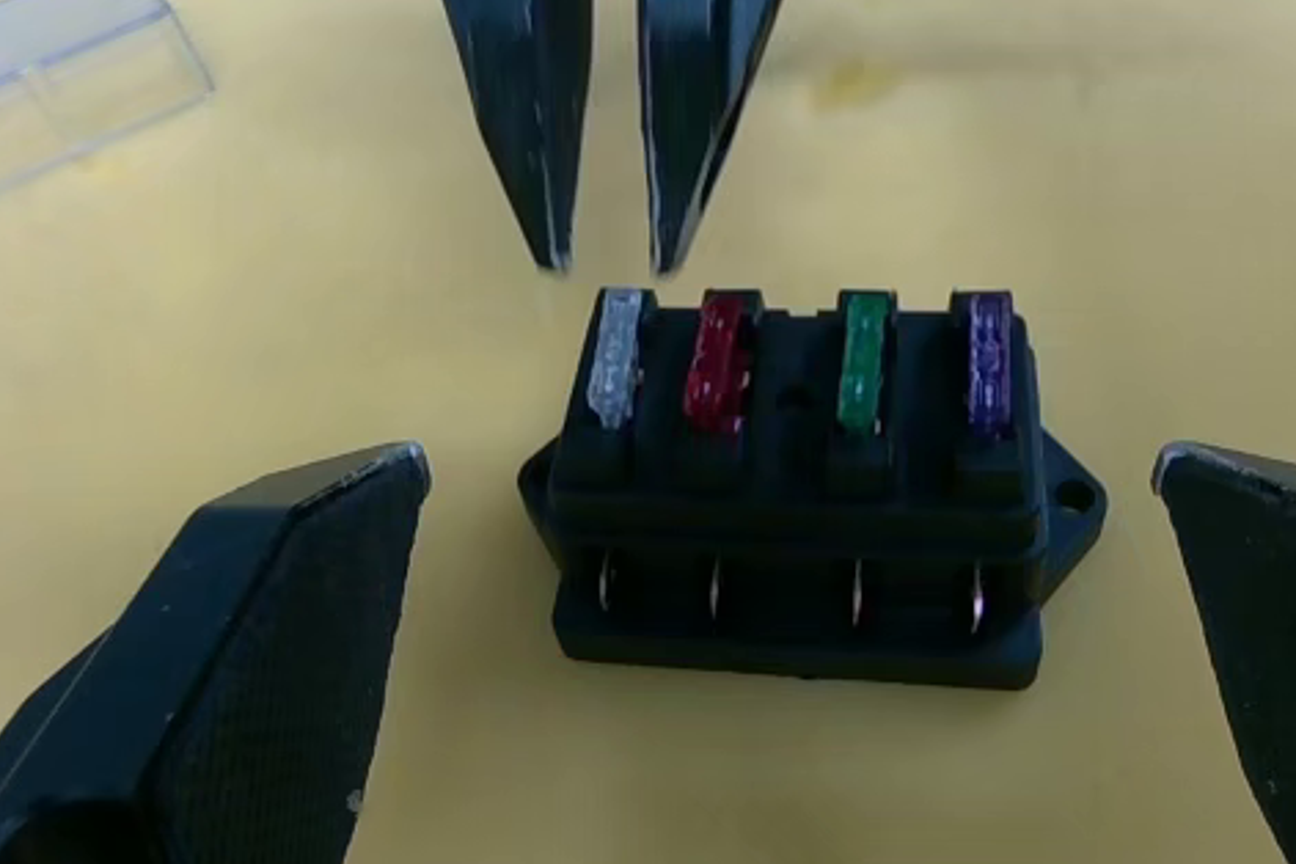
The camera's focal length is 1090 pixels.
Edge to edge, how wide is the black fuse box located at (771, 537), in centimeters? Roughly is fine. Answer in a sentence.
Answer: The black fuse box located at (771, 537) is approximately 5 cm in width.
